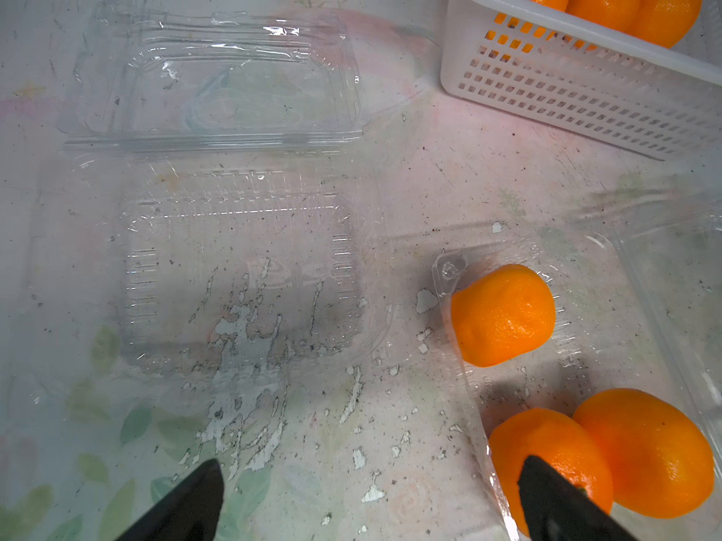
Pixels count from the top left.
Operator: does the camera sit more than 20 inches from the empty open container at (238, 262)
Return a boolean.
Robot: False
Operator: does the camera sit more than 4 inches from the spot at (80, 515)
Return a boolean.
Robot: True
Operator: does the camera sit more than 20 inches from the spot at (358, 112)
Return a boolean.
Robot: False
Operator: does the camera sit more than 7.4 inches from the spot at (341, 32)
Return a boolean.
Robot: True
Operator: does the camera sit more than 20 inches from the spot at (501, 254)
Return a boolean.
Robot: False
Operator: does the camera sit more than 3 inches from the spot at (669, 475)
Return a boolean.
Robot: True
